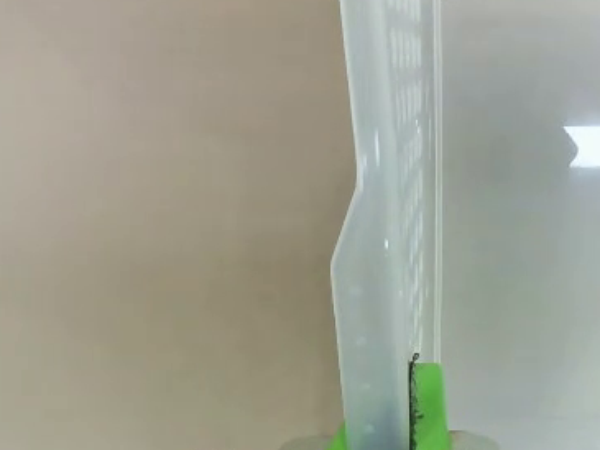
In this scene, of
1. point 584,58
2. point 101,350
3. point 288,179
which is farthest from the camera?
point 101,350

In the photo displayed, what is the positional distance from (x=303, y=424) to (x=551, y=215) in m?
0.13

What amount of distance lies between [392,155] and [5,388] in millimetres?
271

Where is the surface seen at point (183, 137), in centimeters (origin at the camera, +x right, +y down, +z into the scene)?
(-4.2, -3.1, 20.9)

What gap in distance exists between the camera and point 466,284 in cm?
20.8

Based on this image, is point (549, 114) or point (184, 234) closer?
point (549, 114)

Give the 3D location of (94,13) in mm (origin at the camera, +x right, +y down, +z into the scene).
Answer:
(-77, -77, 201)

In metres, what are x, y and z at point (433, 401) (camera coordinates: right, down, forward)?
(0.028, 0.038, 0.122)

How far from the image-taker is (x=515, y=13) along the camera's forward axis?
173mm

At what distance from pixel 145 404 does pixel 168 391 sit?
0.02 m

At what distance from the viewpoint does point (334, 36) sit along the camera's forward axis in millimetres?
182

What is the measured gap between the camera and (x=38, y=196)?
236mm

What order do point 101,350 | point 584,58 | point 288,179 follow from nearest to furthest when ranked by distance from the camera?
point 584,58 < point 288,179 < point 101,350

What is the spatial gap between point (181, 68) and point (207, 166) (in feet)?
0.12

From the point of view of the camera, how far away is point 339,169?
197 millimetres

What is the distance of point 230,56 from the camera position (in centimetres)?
19.4

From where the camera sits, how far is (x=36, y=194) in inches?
9.29

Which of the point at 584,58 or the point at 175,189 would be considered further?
the point at 175,189

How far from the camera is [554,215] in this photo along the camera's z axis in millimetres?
192

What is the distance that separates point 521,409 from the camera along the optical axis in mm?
219

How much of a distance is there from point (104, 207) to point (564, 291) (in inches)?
7.02

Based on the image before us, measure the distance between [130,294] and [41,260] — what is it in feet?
0.15
